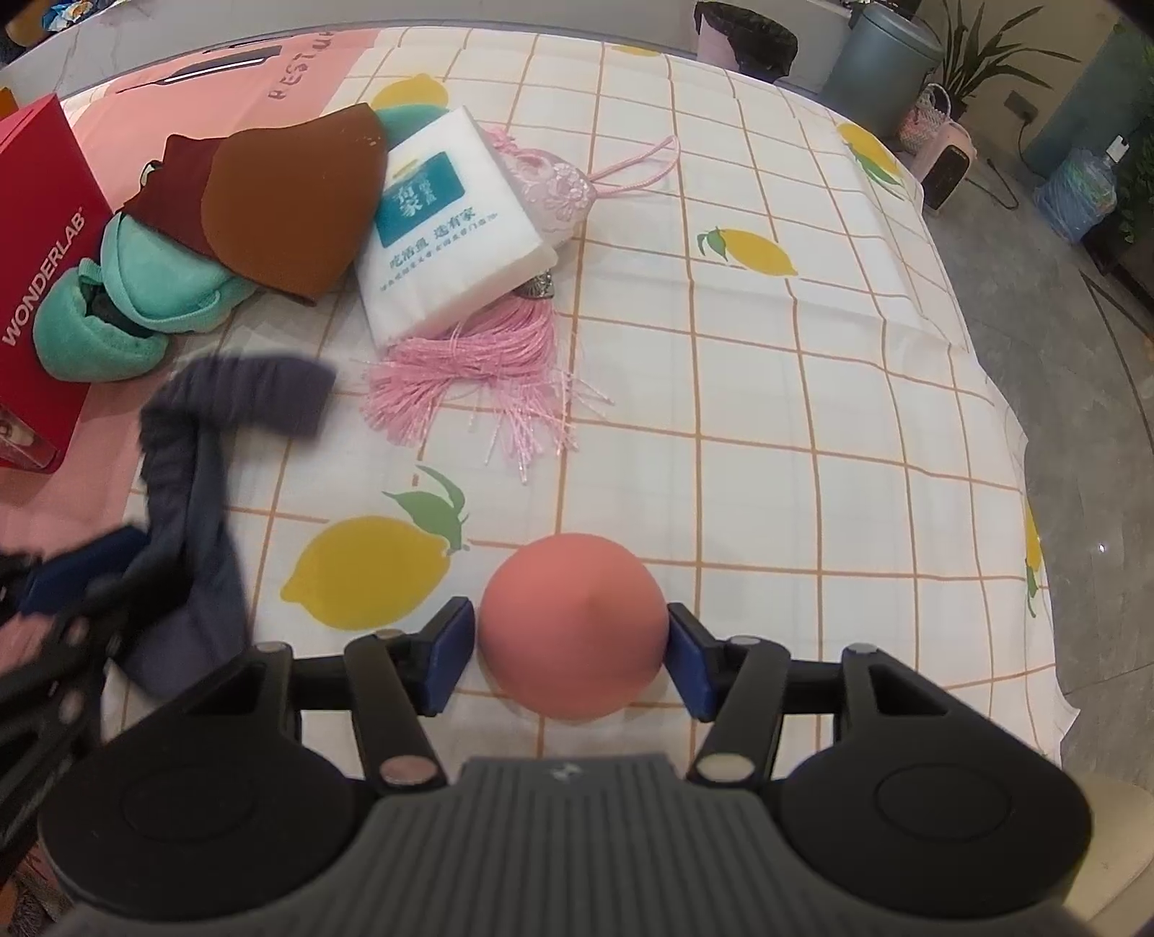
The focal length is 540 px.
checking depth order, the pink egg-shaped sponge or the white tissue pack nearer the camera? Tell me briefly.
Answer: The pink egg-shaped sponge, I think.
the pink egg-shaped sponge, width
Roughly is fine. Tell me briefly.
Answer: About 5 centimetres, judging by the image.
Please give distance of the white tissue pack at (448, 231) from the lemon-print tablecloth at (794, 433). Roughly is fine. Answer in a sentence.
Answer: My estimate is 15 centimetres.
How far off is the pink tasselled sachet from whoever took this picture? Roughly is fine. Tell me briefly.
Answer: Close to 19 centimetres.
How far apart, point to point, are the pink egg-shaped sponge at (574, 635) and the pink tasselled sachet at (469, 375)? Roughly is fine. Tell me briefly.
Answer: approx 11 centimetres
